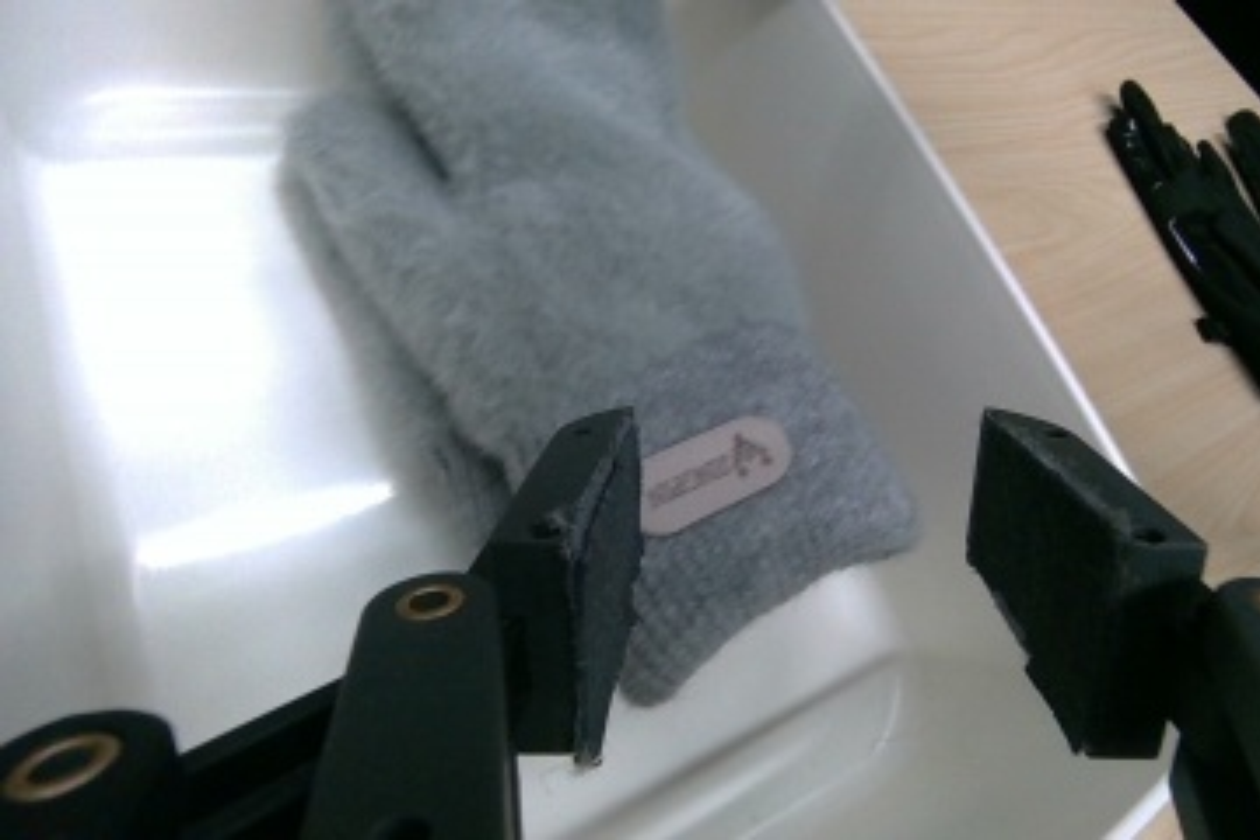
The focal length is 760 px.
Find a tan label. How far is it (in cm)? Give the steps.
Location: (719, 467)
Endpoints: (692, 438), (725, 504)
Size in the image = √((725 − 692)² + (504 − 438)²) = 74 px
Physical size ≈ 1.5 cm
Distance from the camera = focal length × physical size / size in the image = 760 × 1.5 / 74 = 15.4 cm
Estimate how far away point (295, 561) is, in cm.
18.2
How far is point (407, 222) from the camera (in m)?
0.17
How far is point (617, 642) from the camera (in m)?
0.09
